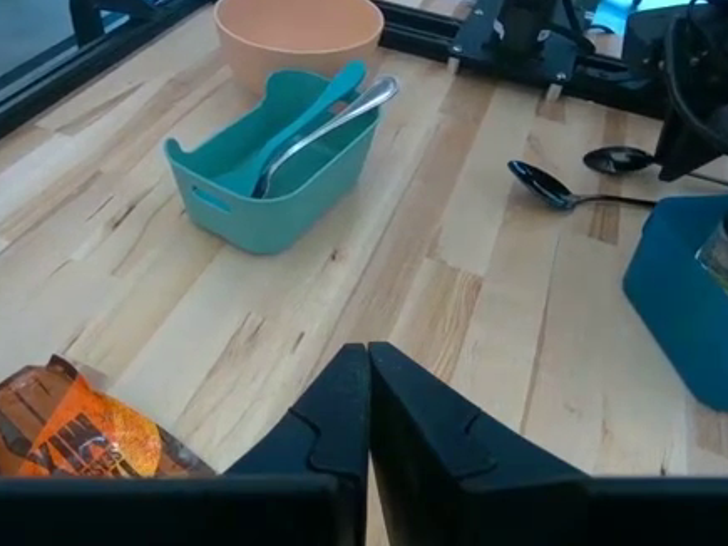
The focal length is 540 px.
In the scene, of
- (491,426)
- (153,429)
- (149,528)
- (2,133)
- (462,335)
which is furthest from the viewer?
(2,133)

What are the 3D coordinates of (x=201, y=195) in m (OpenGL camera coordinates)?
(-0.107, 0.051, -0.350)

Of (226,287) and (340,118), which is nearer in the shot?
(226,287)

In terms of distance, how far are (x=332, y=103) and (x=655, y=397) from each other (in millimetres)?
297

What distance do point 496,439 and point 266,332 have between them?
278 millimetres

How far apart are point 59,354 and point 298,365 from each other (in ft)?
0.463

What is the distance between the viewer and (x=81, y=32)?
1.897ft

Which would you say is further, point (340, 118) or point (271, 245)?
point (340, 118)

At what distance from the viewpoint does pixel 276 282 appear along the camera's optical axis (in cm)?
36.3

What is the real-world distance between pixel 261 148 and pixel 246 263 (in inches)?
4.71

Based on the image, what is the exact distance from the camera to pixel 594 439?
315 mm

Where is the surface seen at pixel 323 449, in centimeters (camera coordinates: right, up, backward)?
(-0.5, -2.1, -6.3)

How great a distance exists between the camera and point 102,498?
0.033 meters

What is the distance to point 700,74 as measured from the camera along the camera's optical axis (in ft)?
1.296

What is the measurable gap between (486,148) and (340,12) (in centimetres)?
19.2

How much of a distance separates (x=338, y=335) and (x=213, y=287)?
3.54 inches

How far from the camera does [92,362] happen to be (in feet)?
0.999

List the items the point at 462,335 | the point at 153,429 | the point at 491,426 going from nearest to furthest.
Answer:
the point at 491,426
the point at 153,429
the point at 462,335

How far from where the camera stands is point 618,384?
343 mm

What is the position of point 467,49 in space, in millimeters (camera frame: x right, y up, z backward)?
(108, 234, -576)

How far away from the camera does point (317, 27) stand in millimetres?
530

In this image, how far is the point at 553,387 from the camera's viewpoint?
335mm

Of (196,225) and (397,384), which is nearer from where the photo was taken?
(397,384)
